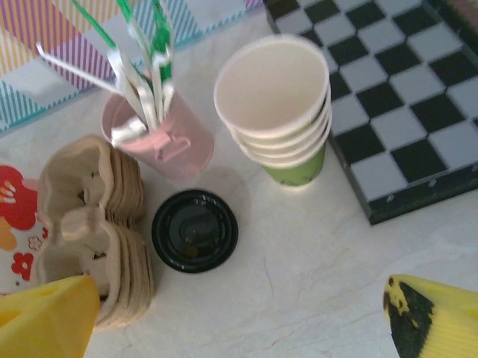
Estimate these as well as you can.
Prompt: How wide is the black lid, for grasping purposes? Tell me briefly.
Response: Maybe 8.9 centimeters.

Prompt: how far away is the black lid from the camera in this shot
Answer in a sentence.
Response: The camera is 33.0 centimeters from the black lid.

